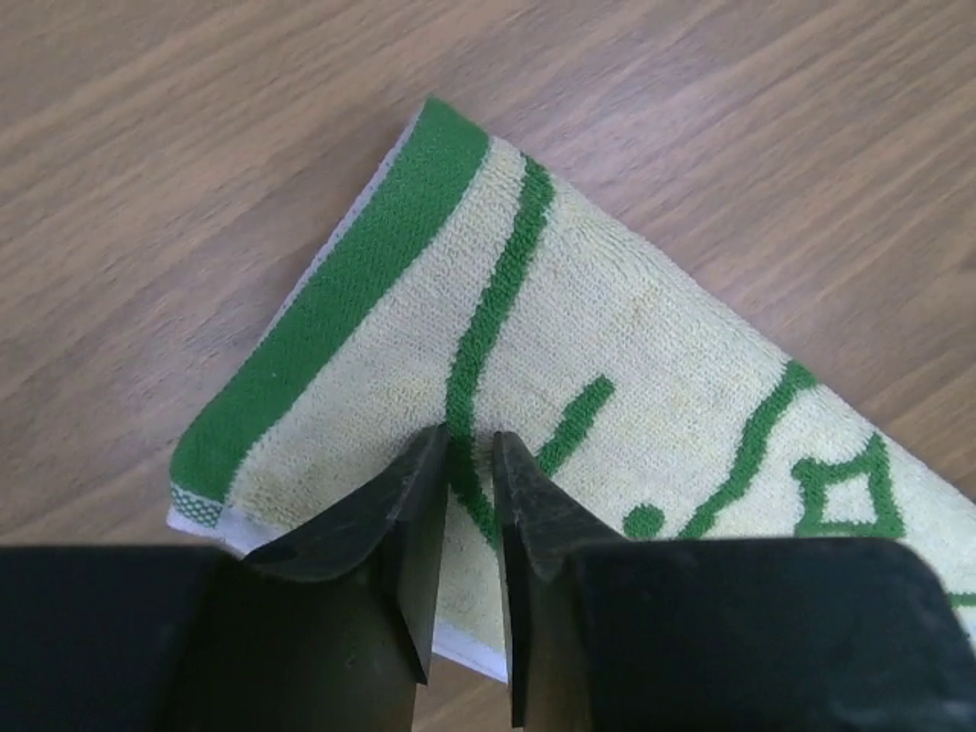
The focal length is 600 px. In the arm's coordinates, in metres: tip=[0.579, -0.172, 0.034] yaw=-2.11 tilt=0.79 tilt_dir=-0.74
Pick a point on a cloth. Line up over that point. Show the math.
Cloth: pixel (641, 351)
Where the gripper would land: (466, 436)
Offset right in the image ≈ 0.047 m
Offset up in the image ≈ 0.020 m
Image right, in the arm's axes = (cos(yaw), sin(yaw)) = (cos(-2.11), sin(-2.11)) = (-0.513, -0.858)
Image up, in the arm's axes = (-sin(yaw), cos(yaw)) = (0.858, -0.513)
Move = offset right × image right + offset up × image up = 0.047 × (-0.513, -0.858) + 0.020 × (0.858, -0.513) = (-0.007, -0.051) m
New position = tip + move = (0.579, -0.172) + (-0.007, -0.051) = (0.572, -0.223) m
Length of the move = √((-0.007)² + (-0.051)²) = 0.051 m
Lined up to begin with (within 0.02 m)? 0.051 ≥ 0.02, so no
